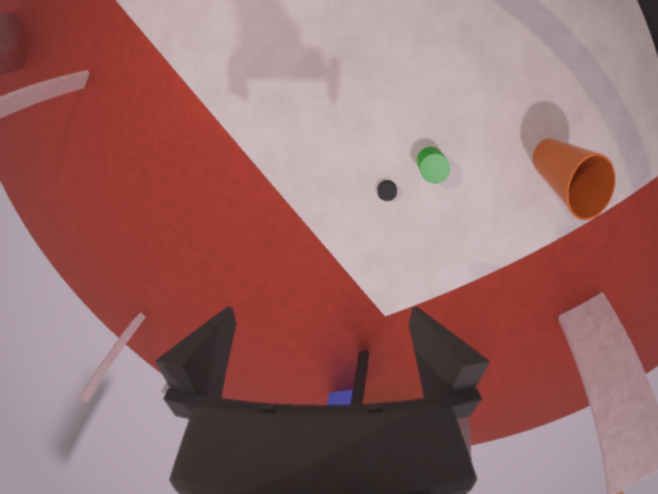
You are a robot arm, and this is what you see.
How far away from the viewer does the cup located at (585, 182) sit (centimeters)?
23.3 centimetres
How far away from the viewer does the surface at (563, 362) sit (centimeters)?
155.0 centimetres
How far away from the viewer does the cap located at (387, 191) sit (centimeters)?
36.1 centimetres
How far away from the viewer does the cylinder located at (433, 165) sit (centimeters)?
30.2 centimetres
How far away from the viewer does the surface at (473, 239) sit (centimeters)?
38.7 centimetres
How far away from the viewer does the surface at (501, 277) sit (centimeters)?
122.3 centimetres
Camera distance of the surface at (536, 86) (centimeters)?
23.6 centimetres
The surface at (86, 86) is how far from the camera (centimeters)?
97.6 centimetres
